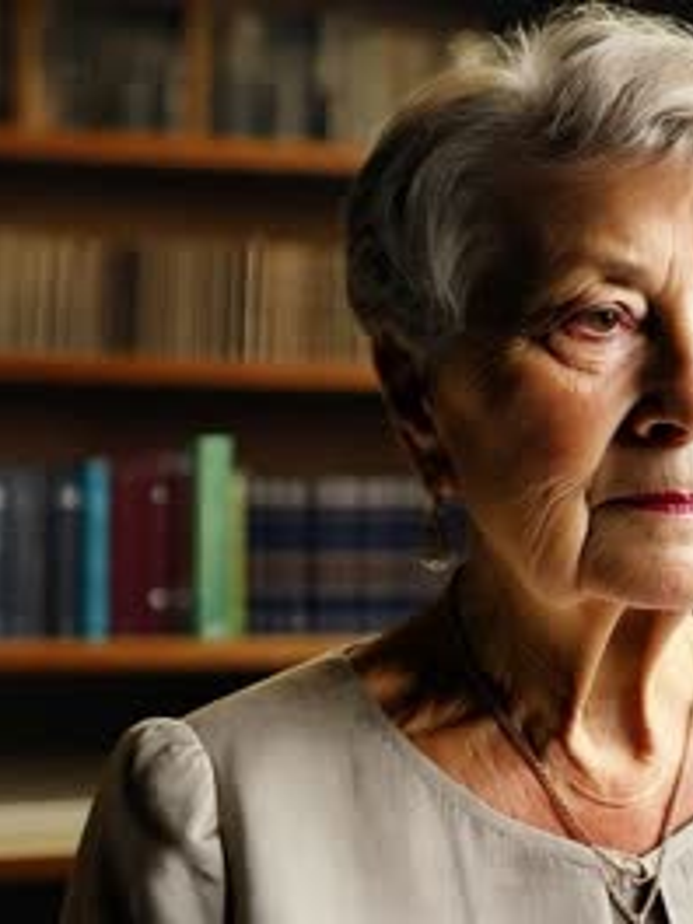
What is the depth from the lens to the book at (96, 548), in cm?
294.5
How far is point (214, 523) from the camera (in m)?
2.990
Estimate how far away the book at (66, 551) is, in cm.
293.4
